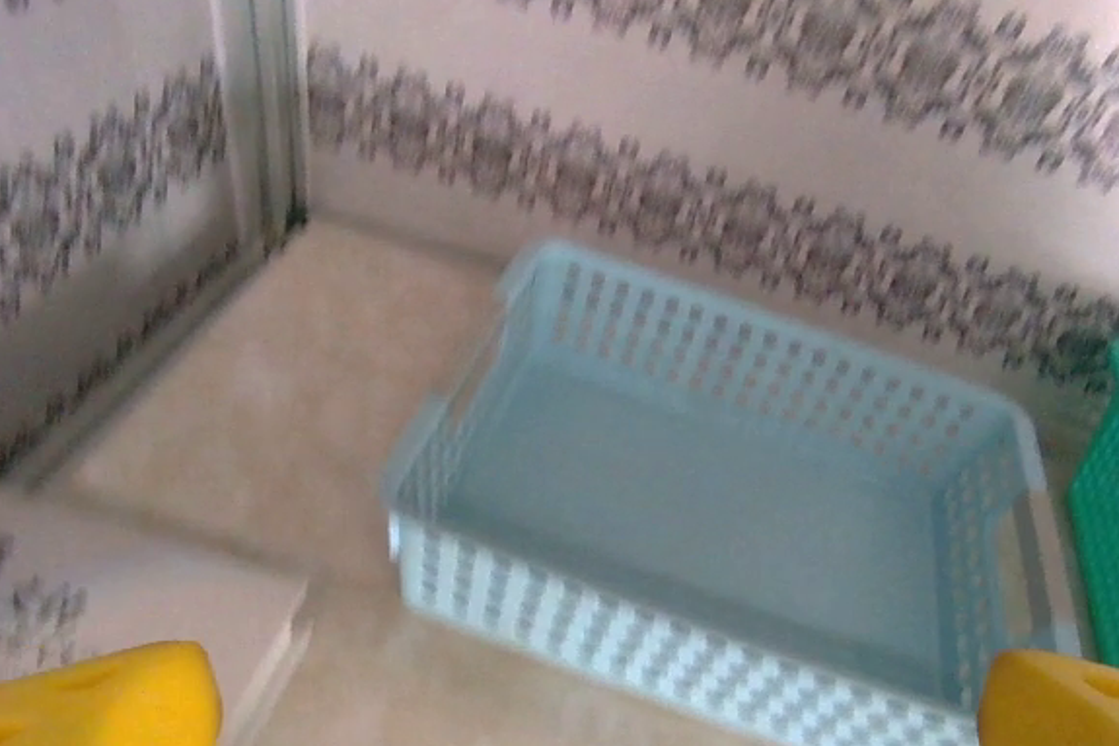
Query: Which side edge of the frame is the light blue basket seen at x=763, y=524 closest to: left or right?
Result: right
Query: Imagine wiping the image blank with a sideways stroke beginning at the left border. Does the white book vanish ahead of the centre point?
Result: yes
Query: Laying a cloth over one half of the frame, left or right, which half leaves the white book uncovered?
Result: right
